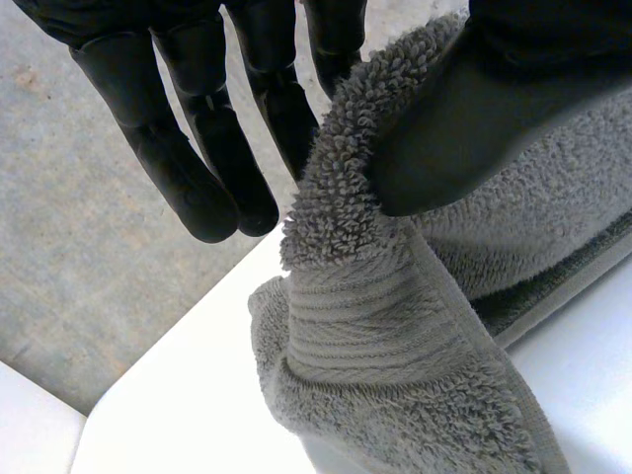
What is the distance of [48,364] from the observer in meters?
0.600

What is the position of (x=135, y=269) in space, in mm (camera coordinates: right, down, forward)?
(-295, 47, 629)

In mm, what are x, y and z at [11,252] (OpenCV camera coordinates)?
(-446, 18, 561)

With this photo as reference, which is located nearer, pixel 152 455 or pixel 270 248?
pixel 152 455

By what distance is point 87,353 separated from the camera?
2.031 feet

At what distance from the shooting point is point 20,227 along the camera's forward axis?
56.1 centimetres

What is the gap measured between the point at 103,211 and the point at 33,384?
27.9 centimetres

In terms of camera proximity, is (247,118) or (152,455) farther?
(247,118)

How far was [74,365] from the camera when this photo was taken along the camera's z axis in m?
0.614

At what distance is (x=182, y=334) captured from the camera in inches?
24.05

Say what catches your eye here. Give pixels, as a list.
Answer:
- flat woven border band (365, 327)

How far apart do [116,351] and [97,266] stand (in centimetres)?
14.6

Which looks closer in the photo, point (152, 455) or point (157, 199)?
point (152, 455)

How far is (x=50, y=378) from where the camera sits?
0.602 metres

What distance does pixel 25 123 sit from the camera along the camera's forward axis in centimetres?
54.6

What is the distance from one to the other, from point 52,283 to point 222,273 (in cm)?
25.6

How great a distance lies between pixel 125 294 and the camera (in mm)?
629

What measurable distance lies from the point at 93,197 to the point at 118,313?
0.622ft
